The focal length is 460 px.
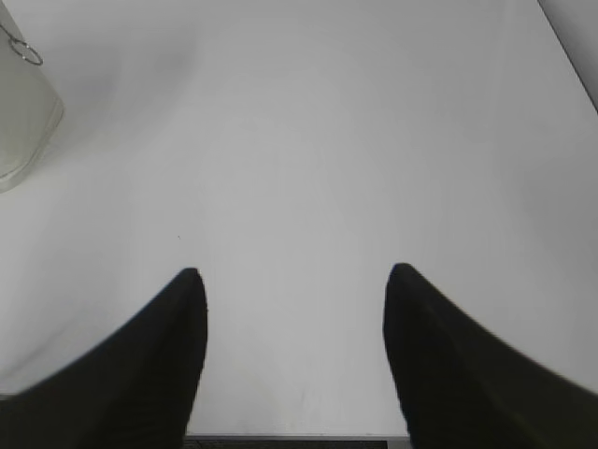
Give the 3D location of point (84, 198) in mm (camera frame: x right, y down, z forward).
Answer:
(-190, -8, 406)

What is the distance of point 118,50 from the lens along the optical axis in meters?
0.515

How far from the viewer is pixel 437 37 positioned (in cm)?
50.8

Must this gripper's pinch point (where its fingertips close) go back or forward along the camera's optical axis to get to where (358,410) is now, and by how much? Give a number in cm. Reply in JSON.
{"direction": "forward", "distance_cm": 18.2}

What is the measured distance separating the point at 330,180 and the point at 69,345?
24.1 centimetres

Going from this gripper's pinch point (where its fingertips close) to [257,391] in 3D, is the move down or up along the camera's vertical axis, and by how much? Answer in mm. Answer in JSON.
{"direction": "down", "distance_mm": 99}

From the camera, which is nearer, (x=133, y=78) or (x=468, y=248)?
(x=468, y=248)

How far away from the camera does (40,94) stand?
0.412m

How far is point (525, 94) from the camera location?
17.94 inches

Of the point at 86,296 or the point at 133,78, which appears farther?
the point at 133,78

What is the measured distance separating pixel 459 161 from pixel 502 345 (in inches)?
13.95

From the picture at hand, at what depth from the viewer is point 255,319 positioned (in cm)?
33.9

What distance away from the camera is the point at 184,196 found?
0.402 m

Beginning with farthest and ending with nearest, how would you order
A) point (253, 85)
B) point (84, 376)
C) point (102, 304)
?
point (253, 85), point (102, 304), point (84, 376)

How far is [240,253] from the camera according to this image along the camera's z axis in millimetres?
369

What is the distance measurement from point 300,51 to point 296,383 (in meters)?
0.346

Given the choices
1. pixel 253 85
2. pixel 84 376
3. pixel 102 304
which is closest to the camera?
pixel 84 376

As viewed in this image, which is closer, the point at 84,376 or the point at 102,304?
the point at 84,376

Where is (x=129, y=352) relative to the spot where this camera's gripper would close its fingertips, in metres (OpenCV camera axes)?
(-0.029, 0.000, -0.041)

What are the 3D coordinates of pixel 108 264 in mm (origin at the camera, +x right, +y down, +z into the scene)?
(-154, 45, 369)

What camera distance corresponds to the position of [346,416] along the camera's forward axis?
0.988ft

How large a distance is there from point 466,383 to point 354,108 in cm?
40.4

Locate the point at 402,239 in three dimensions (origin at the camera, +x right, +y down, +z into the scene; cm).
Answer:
(8.2, 2.6, 37.1)

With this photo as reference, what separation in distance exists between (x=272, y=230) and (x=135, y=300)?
0.118 meters

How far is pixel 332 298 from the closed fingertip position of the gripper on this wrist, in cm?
23.0

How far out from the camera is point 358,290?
349 millimetres

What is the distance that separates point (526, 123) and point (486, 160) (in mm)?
63
